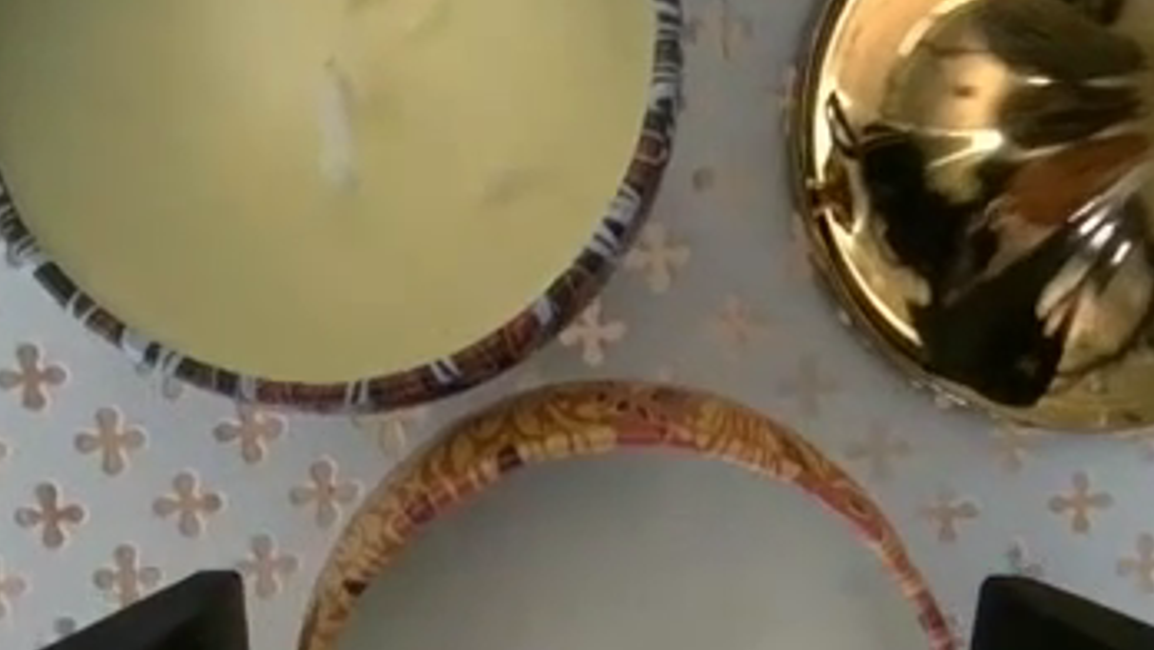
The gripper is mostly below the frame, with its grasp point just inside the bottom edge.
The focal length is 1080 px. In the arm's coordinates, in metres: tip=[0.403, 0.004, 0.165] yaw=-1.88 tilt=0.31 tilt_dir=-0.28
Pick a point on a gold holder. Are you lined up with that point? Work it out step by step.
Gold holder: at (1125, 54)
Going straight down, the gripper lands at: (619, 620)
Error right in the picture ≈ 0.049 m
Error up in the picture ≈ 0.054 m
Picture right, in the arm's axes = (cos(yaw), sin(yaw)) = (cos(-1.88), sin(-1.88)) = (-0.304, -0.953)
Picture up, in the arm's axes = (-sin(yaw), cos(yaw)) = (0.953, -0.304)
Move = error right × picture right + error up × picture up = 0.049 × (-0.304, -0.953) + 0.054 × (0.953, -0.304) = (0.037, -0.063) m
Goal = tip + move = (0.403, 0.004) + (0.037, -0.063) = (0.440, -0.059) m
Distance to move = √(0.037² + (-0.063)²) = 0.073 m
Lined up (within 0.02 m)? 0.073 ≥ 0.02, so no
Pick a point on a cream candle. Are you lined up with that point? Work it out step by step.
Cream candle: at (316, 24)
Going straight down, the gripper lands at: (619, 620)
Error right in the picture ≈ -0.025 m
Error up in the picture ≈ 0.053 m
Picture right, in the arm's axes = (cos(yaw), sin(yaw)) = (cos(-1.88), sin(-1.88)) = (-0.304, -0.953)
Picture up, in the arm's axes = (-sin(yaw), cos(yaw)) = (0.953, -0.304)
Move = error right × picture right + error up × picture up = -0.025 × (-0.304, -0.953) + 0.053 × (0.953, -0.304) = (0.058, 0.008) m
Goal = tip + move = (0.403, 0.004) + (0.058, 0.008) = (0.461, 0.012) m
Distance to move = √(0.058² + 0.008²) = 0.059 m
Lined up (within 0.02 m)? 0.059 ≥ 0.02, so no
